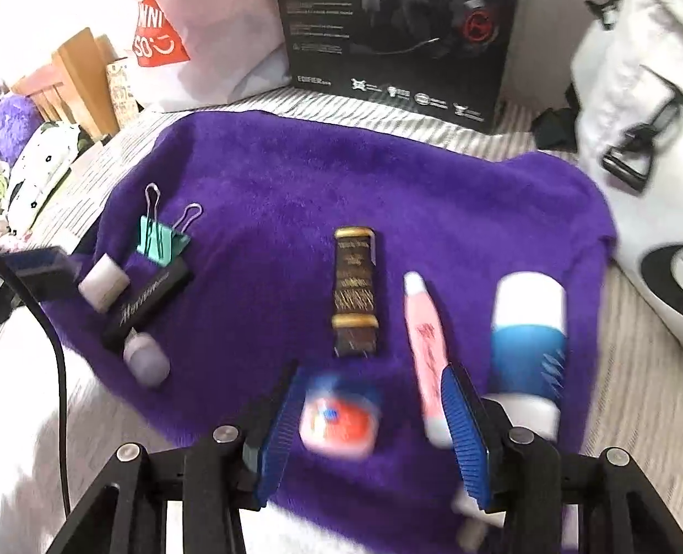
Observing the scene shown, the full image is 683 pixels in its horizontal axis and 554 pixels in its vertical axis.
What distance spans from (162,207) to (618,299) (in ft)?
1.130

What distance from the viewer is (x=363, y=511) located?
12.6 centimetres

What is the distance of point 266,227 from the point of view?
22.0 centimetres

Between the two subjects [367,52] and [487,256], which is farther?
[367,52]

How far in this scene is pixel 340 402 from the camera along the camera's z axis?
13.9 cm

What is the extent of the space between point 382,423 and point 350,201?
141 mm

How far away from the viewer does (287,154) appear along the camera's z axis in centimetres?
24.0

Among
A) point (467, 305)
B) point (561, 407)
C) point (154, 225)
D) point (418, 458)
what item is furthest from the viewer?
point (154, 225)

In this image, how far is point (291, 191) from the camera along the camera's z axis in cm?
23.4

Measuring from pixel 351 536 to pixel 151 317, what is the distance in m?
0.169

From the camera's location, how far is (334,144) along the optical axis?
22.2 centimetres

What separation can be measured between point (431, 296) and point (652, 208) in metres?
0.142

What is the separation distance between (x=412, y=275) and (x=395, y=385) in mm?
59

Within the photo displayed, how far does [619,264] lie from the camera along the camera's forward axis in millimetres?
167

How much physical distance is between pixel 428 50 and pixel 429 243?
162 millimetres

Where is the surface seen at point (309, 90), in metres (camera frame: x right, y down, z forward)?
(-0.037, -0.197, 0.319)

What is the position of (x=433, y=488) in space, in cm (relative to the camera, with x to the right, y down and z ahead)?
(4.0, 9.8, 13.0)

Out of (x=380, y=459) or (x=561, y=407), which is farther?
(x=380, y=459)

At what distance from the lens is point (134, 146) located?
32.2 centimetres

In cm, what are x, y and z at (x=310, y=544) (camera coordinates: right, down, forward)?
(-1.9, 13.0, 12.7)

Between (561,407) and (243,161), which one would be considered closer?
(561,407)

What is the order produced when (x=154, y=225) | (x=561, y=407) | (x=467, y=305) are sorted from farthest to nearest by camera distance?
(x=154, y=225) > (x=467, y=305) > (x=561, y=407)

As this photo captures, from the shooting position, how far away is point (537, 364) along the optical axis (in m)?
0.121
